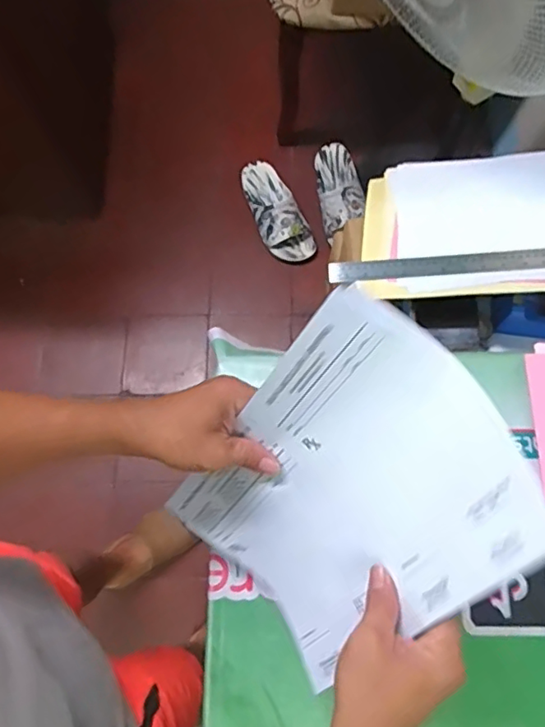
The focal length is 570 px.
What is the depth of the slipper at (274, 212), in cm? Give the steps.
Edges: (257, 160), (298, 263)
True size across the view ≈ 27.7 cm
Size in the image = √((298 - 257)² + (263 - 160)²) = 111 px
Distance from the camera = focal length × true size / size in the image = 570 × 27.7 / 111 = 142.2 cm
